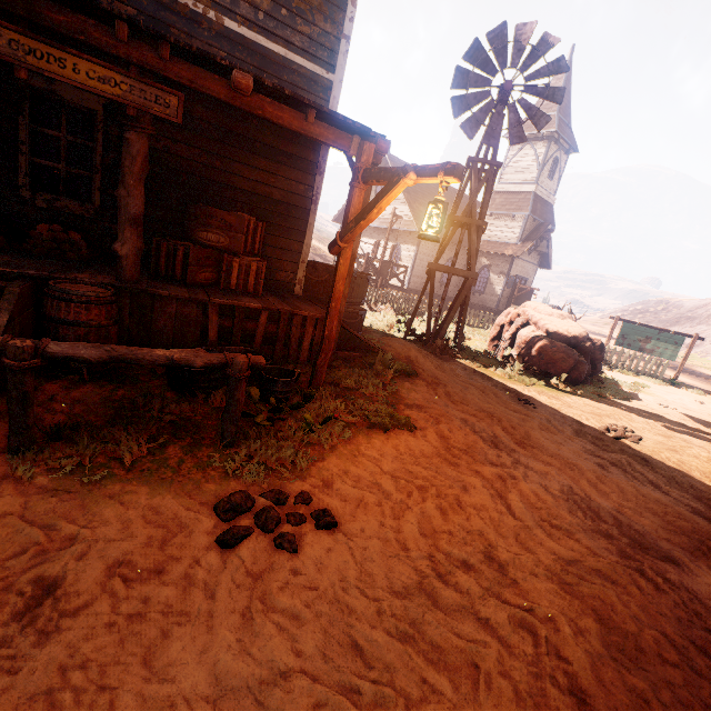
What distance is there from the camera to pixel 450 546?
2857 millimetres

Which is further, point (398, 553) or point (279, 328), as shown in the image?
point (279, 328)

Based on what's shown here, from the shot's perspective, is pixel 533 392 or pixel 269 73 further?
pixel 533 392

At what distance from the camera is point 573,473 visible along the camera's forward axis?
15.4 feet

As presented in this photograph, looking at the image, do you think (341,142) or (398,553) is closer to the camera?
(398,553)

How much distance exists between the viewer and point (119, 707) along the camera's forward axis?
58.1 inches

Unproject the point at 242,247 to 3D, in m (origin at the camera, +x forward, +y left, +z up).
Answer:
(5.68, 1.80, 1.73)

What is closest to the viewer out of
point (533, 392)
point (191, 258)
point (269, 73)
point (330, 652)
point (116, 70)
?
point (330, 652)

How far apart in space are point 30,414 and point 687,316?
72.0 meters

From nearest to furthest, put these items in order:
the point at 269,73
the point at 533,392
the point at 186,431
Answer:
the point at 186,431 < the point at 269,73 < the point at 533,392

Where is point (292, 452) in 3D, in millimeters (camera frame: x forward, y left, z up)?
(3410, 602, -932)

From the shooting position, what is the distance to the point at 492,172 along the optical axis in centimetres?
975

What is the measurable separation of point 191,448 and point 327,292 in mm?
5623

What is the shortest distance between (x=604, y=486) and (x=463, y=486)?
2.16m

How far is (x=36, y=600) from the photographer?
1807 millimetres

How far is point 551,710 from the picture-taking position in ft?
6.12

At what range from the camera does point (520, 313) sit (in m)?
12.1

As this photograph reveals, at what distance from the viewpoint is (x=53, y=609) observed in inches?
69.2

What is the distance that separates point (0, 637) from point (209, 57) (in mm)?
5090

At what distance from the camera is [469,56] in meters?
9.10

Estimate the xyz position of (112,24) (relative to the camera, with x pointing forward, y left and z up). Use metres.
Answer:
(4.19, 2.86, 3.89)

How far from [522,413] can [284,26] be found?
7982mm

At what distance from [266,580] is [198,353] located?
6.22ft
